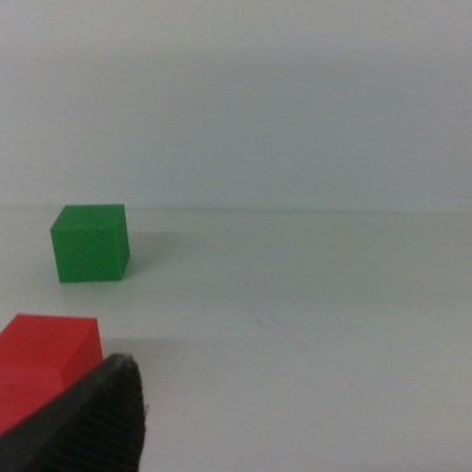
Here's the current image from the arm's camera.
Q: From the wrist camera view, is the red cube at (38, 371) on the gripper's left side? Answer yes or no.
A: yes
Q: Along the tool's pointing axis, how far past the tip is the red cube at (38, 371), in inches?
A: The red cube at (38, 371) is 7.2 inches ahead.
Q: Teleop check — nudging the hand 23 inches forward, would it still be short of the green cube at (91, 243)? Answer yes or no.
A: no
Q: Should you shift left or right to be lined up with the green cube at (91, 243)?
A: Left, judging by the image.
